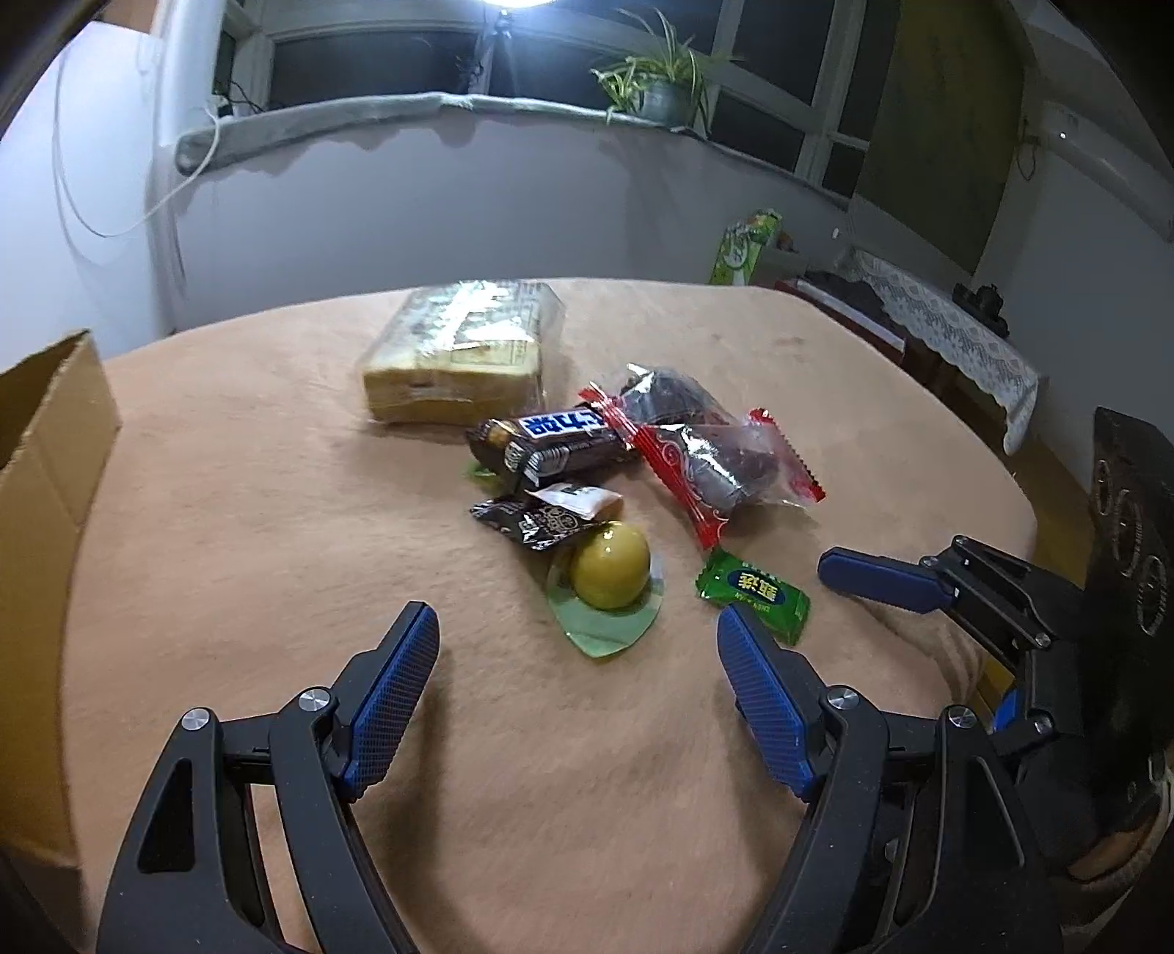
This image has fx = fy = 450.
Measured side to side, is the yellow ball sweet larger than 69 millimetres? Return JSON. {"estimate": false}
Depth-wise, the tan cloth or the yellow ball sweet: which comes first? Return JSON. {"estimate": "tan cloth"}
